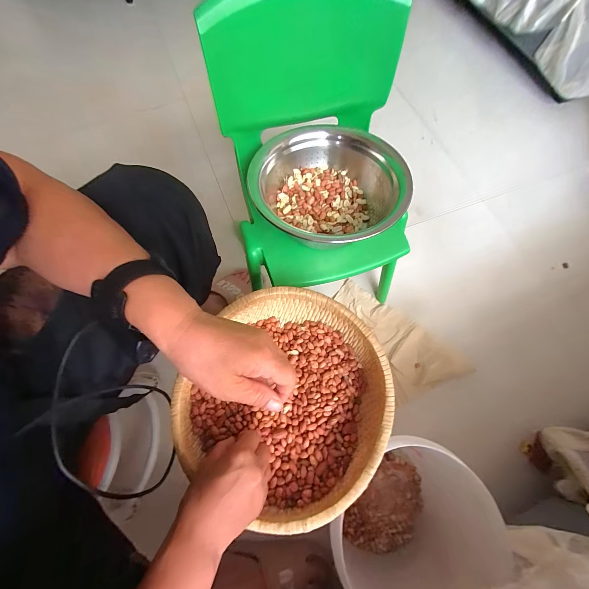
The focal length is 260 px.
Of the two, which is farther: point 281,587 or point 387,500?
point 387,500

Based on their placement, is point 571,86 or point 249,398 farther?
point 571,86

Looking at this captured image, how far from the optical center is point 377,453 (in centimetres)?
33.3

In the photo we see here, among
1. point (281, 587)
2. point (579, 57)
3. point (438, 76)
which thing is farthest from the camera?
point (438, 76)

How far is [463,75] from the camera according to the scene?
133.1cm

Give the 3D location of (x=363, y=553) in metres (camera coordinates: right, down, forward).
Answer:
(0.135, 0.507, 0.516)

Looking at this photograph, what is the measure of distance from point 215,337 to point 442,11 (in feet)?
6.130

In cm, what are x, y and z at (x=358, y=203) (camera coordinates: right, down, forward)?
(12.2, -17.4, 50.3)

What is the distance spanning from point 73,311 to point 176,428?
0.187 metres

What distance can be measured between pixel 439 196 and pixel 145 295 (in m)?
0.993

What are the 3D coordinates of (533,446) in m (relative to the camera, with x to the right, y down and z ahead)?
(0.545, 0.347, 0.600)

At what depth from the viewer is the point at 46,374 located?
0.987 ft

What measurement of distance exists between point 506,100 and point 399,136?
2.544ft

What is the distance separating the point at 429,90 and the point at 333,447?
179.8 cm

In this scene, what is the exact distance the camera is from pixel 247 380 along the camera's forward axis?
240 millimetres

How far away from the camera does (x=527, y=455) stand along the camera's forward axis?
1.960 feet

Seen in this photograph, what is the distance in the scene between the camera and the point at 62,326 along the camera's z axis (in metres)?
0.307

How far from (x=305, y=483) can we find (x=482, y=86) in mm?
1831

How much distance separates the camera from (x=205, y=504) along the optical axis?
0.840 feet

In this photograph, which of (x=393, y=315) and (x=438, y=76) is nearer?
(x=393, y=315)

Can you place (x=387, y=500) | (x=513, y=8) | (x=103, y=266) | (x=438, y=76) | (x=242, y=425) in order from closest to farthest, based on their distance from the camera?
(x=103, y=266), (x=242, y=425), (x=387, y=500), (x=513, y=8), (x=438, y=76)

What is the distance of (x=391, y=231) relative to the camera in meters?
0.468

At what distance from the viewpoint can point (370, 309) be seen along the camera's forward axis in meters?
0.714
